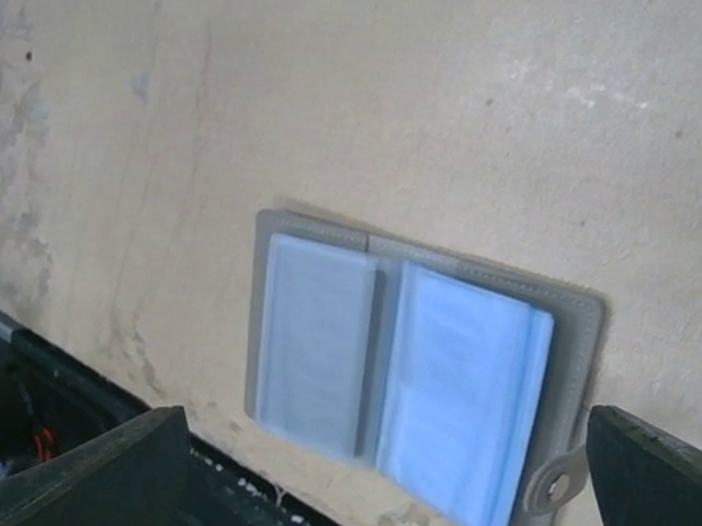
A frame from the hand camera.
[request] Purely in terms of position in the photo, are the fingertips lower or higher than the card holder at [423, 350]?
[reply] lower
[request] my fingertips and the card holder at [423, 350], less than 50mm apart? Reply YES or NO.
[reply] NO
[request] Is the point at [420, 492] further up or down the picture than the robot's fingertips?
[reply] down
